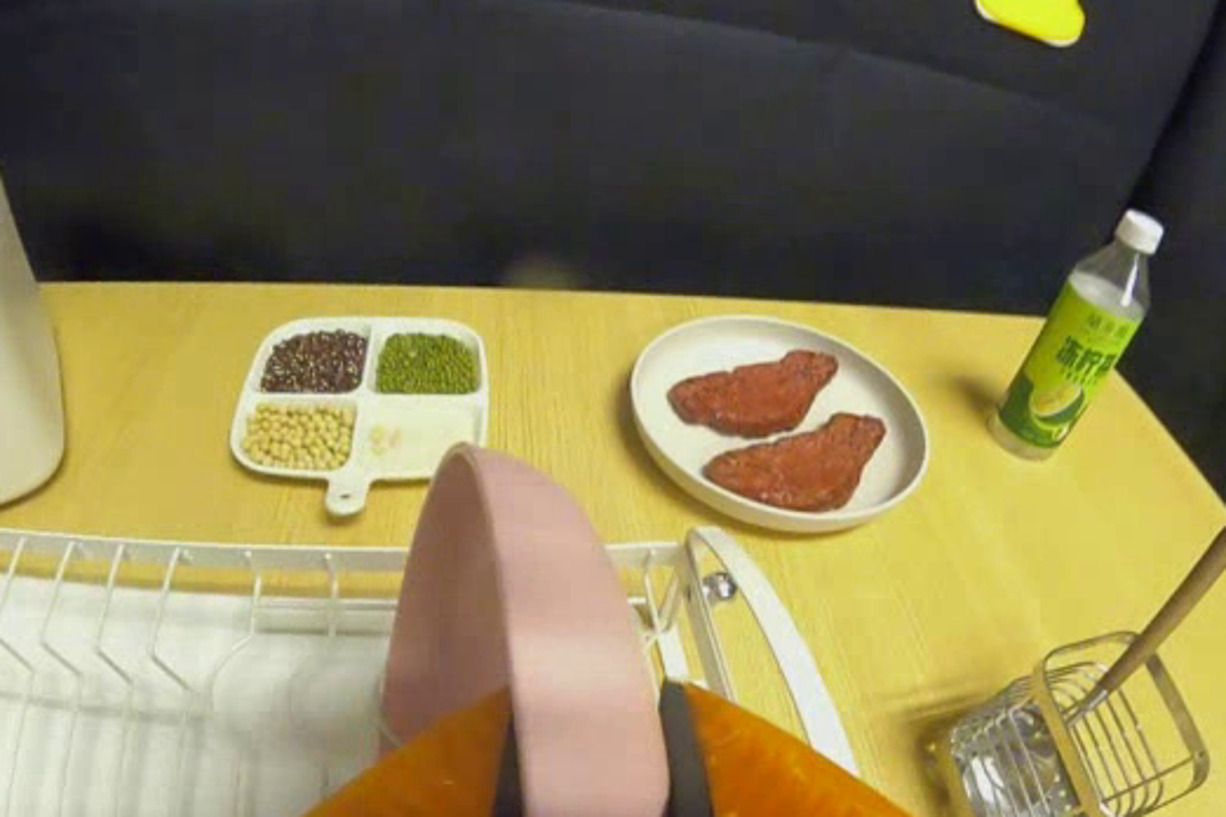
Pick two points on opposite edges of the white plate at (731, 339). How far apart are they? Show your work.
Real size ≈ 19.9 cm
Edge pixels: (630, 388), (924, 462)
Apparent size = sqrt((924 - 630)^2 + (462 - 388)^2) = 303 px
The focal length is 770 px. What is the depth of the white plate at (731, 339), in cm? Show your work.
Distance from the camera = focal length * real size / apparent size = 770 * 19.9 / 303 = 50.6 cm
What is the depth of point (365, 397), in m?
0.448
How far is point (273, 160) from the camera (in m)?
0.534
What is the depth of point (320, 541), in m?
0.379
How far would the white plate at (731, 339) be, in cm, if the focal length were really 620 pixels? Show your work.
Distance from the camera = focal length * real size / apparent size = 620 * 19.9 / 303 = 40.7 cm
